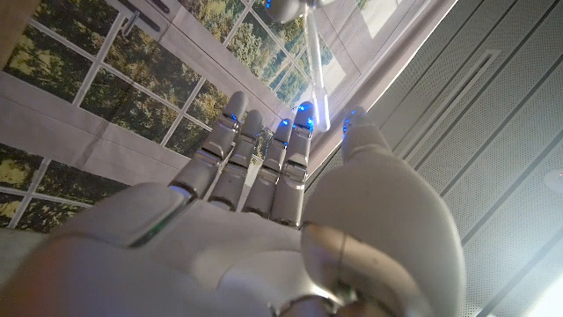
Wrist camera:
1. At what distance from the camera does point (164,114) appear? A rough figure will do.
559 millimetres
2. Depth of point (83,97) from the viewer? A rough figure will do.
466 millimetres
3. Could you tell me how far apart point (449,70) and point (484,277) really are? A rough figure will do.
1198 millimetres
4. Please report the distance between the lens and point (449,70). A rough figure will do.
1363 millimetres
5. depth of point (471,258)
A rough figure will do.
933 millimetres
6. Tell me: point (420,74) or point (484,277), which is nearer the camera?
point (484,277)
